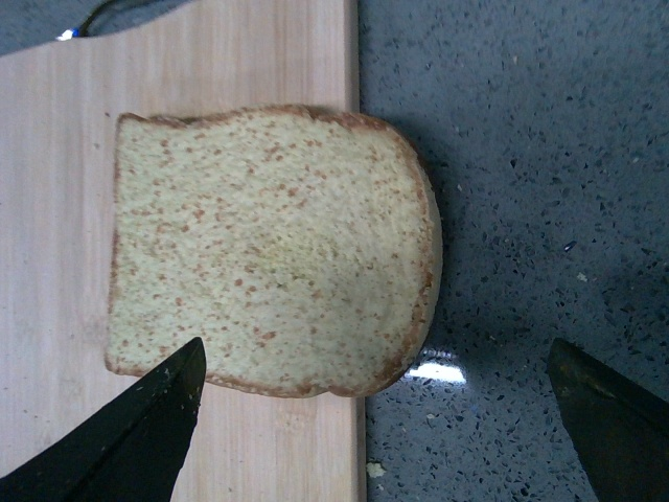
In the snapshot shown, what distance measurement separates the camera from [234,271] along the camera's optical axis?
158 millimetres

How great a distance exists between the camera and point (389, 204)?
0.449 feet

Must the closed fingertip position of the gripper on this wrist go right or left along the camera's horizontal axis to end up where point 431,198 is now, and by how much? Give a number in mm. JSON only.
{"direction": "right", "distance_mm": 24}

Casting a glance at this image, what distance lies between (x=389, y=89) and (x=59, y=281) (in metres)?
0.192

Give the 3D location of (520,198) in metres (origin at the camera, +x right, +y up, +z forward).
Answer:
(0.065, 0.020, 0.146)

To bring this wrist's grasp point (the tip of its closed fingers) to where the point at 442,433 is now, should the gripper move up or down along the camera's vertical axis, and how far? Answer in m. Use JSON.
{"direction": "down", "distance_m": 0.045}

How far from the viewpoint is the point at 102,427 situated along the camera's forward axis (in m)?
0.069

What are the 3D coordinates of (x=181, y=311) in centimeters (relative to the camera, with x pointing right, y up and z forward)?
(-6.2, -2.2, 16.7)

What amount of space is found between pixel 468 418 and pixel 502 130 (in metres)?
0.106

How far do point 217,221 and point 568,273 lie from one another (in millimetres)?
128

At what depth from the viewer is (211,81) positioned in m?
0.181

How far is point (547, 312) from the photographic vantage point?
144mm

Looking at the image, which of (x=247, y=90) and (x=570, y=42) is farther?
(x=247, y=90)

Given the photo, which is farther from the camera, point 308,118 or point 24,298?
point 24,298

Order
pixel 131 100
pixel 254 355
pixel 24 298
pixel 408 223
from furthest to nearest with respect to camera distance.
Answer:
pixel 24 298
pixel 131 100
pixel 254 355
pixel 408 223

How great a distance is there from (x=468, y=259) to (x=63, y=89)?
0.219 metres

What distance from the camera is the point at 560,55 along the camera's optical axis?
0.465ft

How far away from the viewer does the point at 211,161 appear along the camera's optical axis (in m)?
0.163

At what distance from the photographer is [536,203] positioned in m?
0.144

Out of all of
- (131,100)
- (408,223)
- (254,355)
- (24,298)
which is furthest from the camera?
(24,298)

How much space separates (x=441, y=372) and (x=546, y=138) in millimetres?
92

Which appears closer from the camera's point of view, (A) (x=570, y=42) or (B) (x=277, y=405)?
(A) (x=570, y=42)

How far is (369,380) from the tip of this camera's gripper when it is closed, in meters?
0.043

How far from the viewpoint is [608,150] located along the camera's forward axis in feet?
0.450

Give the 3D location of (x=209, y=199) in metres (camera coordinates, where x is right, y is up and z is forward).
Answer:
(-0.049, 0.022, 0.163)

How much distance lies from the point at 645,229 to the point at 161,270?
0.582ft

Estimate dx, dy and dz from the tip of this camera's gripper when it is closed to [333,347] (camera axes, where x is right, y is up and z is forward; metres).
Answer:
(-0.008, -0.009, 0.043)
